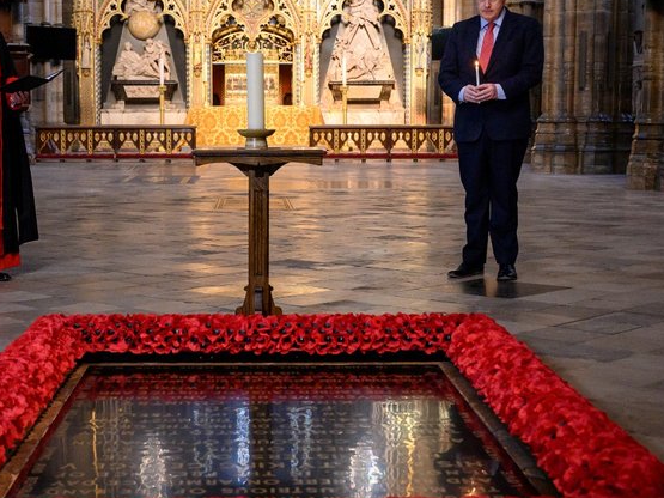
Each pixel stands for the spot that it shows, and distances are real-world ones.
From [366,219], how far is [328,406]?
7276mm

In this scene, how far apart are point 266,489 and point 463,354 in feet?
5.04

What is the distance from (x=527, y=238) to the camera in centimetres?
956

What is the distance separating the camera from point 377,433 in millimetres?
3726

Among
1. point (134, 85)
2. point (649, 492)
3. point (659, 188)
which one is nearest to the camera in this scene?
point (649, 492)

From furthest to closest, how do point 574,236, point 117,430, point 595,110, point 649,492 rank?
point 595,110
point 574,236
point 117,430
point 649,492

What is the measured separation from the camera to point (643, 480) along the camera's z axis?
284 centimetres

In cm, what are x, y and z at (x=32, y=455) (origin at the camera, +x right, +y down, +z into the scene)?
(-90, 62, 342)

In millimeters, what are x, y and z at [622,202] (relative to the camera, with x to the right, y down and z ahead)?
(3371, -536, 13504)

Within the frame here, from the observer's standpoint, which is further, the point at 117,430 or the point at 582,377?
the point at 582,377

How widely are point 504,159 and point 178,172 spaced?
1336 centimetres

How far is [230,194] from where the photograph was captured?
14.6m

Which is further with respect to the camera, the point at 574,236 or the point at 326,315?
the point at 574,236

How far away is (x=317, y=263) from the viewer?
793 cm

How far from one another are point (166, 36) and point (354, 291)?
23.7 m

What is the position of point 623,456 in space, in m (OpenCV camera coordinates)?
(0.76, 0.54, 3.03)

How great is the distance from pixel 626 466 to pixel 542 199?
11201mm

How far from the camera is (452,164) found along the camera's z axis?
917 inches

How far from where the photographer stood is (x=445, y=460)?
11.3ft

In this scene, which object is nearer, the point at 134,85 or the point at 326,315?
the point at 326,315

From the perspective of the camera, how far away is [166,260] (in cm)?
807

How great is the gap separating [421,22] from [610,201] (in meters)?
16.3

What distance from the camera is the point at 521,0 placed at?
23217mm
